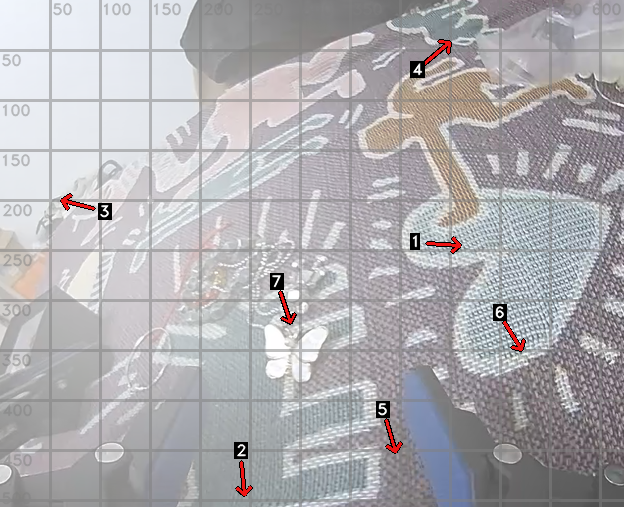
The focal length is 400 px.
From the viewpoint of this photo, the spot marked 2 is 16.7 cm away.
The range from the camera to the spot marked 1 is 19.6 cm.
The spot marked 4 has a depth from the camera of 33.1 cm.
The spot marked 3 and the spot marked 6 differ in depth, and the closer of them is the spot marked 6.
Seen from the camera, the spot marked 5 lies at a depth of 14.9 cm.
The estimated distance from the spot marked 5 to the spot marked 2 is 7.8 cm.
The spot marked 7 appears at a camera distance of 22.3 cm.
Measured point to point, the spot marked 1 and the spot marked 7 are 10.1 cm apart.
